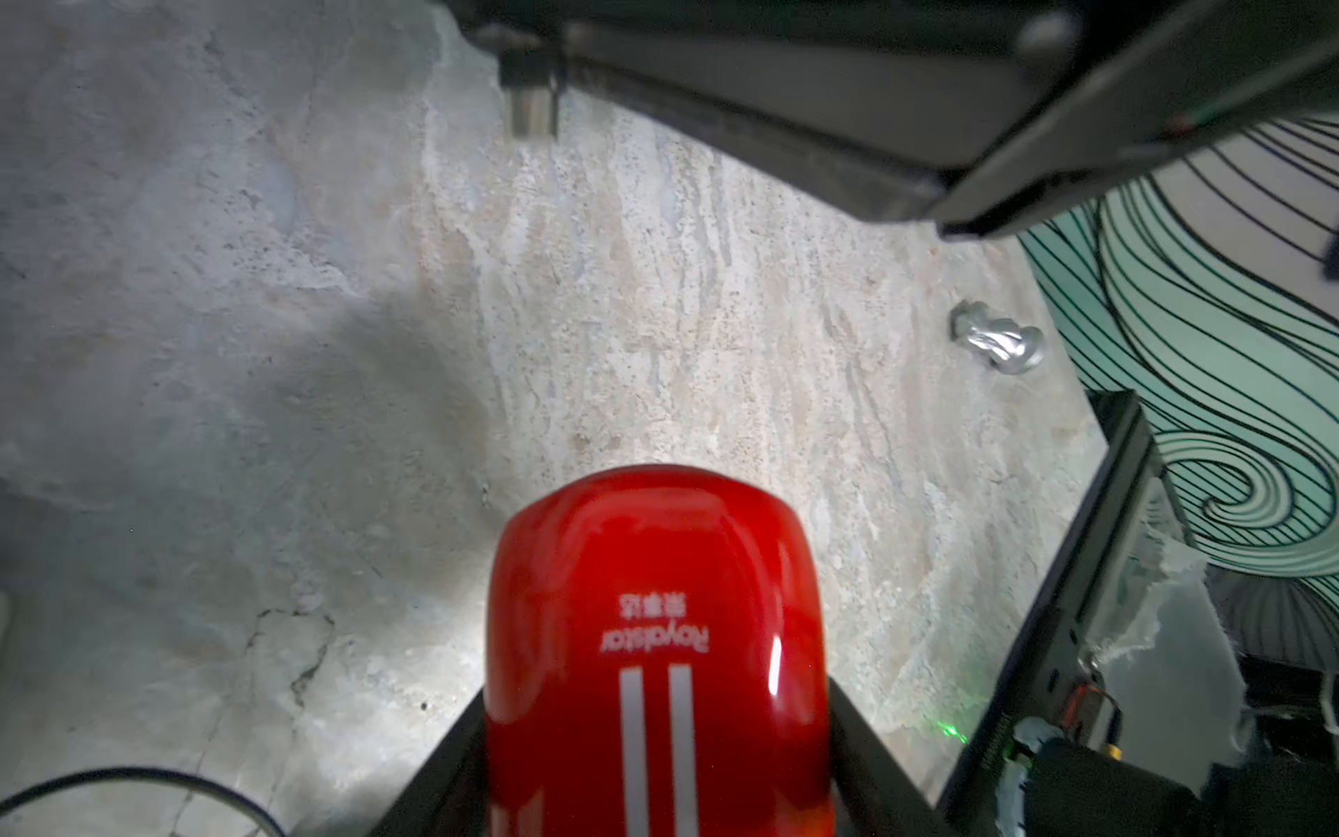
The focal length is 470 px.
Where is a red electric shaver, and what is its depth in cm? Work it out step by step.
Pixel: (655, 651)
Edge pixels: (486, 650), (824, 650)
Span in the image = 824 - 486 = 338 px
True span ≈ 5.1 cm
Depth = focal length * true span / span in the image = 470 * 5.1 / 338 = 7.1 cm
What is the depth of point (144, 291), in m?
0.127
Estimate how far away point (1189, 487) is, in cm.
39.9
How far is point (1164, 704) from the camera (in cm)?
34.3
